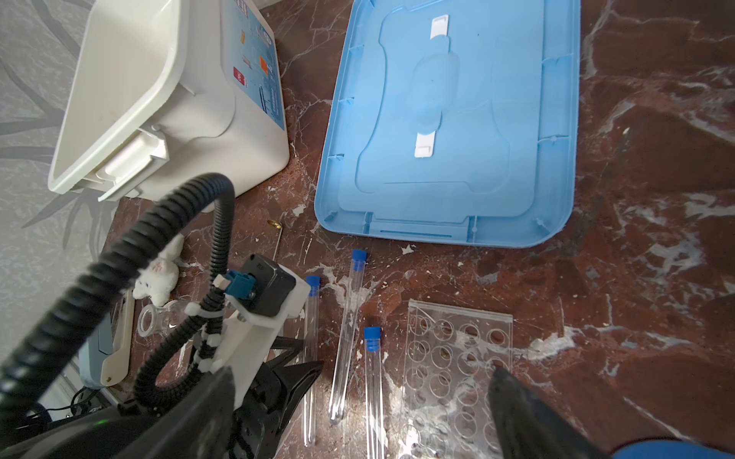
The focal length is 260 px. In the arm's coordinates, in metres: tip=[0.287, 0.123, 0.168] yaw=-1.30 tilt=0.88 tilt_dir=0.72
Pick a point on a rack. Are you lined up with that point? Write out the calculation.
Rack: at (458, 358)
Spot straight below the gripper: (438, 341)
Gap right in the picture ≈ 0.015 m
Gap up in the picture ≈ -0.012 m
Picture right, in the arm's axes = (cos(yaw), sin(yaw)) = (cos(-1.30), sin(-1.30)) = (0.267, -0.964)
Picture up, in the arm's axes = (-sin(yaw), cos(yaw)) = (0.964, 0.267)
Move = gap right · picture right + gap up · picture up = 0.015 · (0.267, -0.964) + (-0.012) · (0.964, 0.267) = (-0.008, -0.018) m
Goal = tip + move = (0.287, 0.123) + (-0.008, -0.018) = (0.279, 0.105) m
Length of the move = √((-0.008)² + (-0.018)²) = 0.01970 m
Lined up (within 0.02 m)? 0.01970 < 0.02, so yes
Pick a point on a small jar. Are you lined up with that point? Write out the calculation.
Small jar: at (153, 319)
Spot straight below the gripper: (438, 341)
Gap right in the picture ≈ -0.308 m
Gap up in the picture ≈ 0.018 m
Picture right, in the arm's axes = (cos(yaw), sin(yaw)) = (cos(-1.30), sin(-1.30)) = (0.267, -0.964)
Picture up, in the arm's axes = (-sin(yaw), cos(yaw)) = (0.964, 0.267)
Move = gap right · picture right + gap up · picture up = -0.308 · (0.267, -0.964) + 0.018 · (0.964, 0.267) = (-0.065, 0.302) m
Goal = tip + move = (0.287, 0.123) + (-0.065, 0.302) = (0.222, 0.425) m
Length of the move = √((-0.065)² + 0.302²) = 0.309 m
Lined up (within 0.02 m)? 0.309 ≥ 0.02, so no
